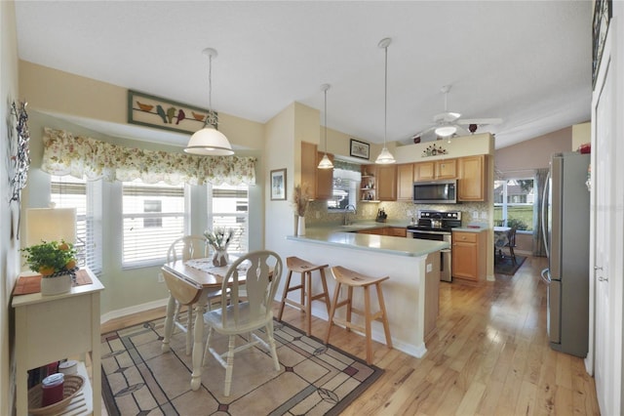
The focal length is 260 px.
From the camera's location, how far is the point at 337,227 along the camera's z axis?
15.7ft

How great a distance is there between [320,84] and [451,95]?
76.8 inches

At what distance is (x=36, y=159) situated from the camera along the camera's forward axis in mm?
2371

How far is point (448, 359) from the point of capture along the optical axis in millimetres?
2240

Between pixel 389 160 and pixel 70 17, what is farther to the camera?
pixel 389 160

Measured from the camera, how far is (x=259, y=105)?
343cm

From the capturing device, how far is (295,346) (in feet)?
8.08

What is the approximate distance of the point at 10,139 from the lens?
151cm

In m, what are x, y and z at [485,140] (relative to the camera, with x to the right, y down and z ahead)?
(2.93, -1.15, 4.43)

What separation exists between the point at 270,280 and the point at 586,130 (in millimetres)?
5012

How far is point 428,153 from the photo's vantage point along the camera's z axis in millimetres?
5062

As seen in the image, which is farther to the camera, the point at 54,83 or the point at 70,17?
the point at 54,83

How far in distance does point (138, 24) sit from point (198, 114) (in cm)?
123

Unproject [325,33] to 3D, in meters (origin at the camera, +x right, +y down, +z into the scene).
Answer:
(0.12, -1.55, 2.33)

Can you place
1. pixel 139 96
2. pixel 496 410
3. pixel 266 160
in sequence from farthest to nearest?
1. pixel 266 160
2. pixel 139 96
3. pixel 496 410

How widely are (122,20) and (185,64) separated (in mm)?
578

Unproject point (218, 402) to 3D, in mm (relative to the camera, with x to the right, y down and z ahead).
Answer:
(-626, 1307, 1756)

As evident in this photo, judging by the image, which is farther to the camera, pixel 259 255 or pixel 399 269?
pixel 399 269

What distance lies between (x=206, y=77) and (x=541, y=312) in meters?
4.75

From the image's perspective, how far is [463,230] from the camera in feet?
14.4

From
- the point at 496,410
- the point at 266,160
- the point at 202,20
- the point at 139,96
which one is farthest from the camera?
the point at 266,160

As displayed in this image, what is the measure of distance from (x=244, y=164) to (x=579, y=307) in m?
3.92

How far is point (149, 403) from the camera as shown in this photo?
175 cm
